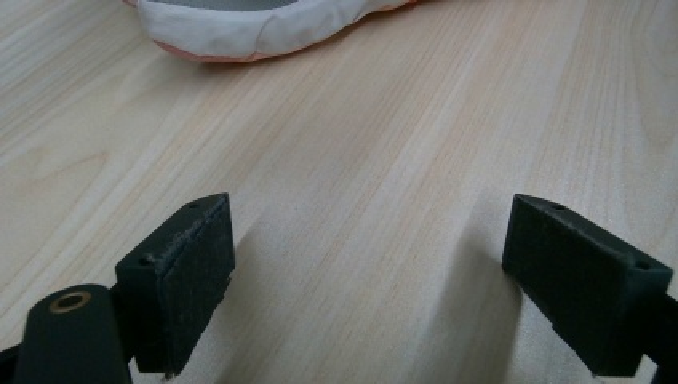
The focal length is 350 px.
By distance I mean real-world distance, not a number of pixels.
Operator: Distance, the spot at pixel column 336, row 324 to the spot at pixel column 213, row 47?
Robot: 10.1 cm.
Operator: Which is farther from the spot the photo was taken from, the spot at pixel column 336, row 324 or the spot at pixel column 531, row 20?
Robot: The spot at pixel column 531, row 20.
Operator: How far does the spot at pixel column 213, row 141 lie from the point of view of this shot?
Robot: 12.3 cm.
Operator: Which one is less deep in the scene, the spot at pixel column 226, row 343 or the spot at pixel column 213, row 47?
Robot: The spot at pixel column 226, row 343.
Operator: Range to the spot at pixel column 358, row 328?
Robot: 9.6 cm.
